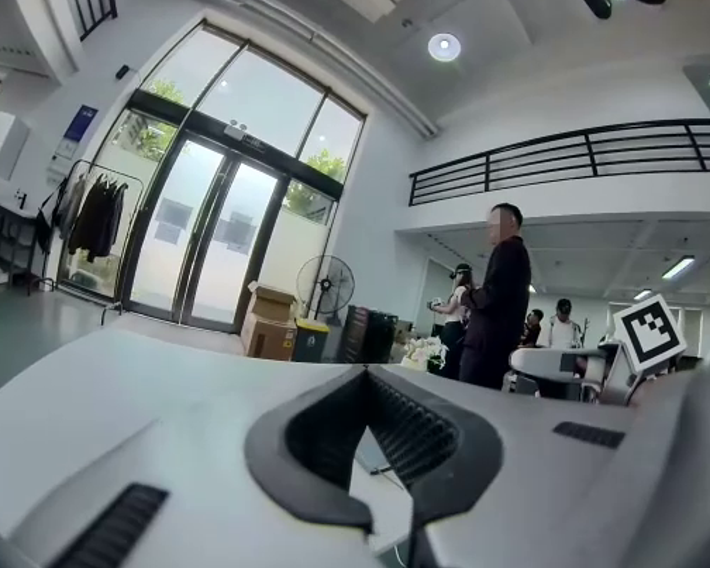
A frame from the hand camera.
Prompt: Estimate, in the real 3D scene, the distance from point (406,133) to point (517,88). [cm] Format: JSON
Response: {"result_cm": 235.9}

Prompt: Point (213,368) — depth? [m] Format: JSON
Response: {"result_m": 0.472}

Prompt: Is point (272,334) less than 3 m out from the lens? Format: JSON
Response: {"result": true}

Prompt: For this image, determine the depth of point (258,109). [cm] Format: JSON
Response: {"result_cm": 241.3}

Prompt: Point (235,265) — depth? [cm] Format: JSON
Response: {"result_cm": 263.1}

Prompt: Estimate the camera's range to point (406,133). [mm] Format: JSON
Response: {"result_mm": 3746}

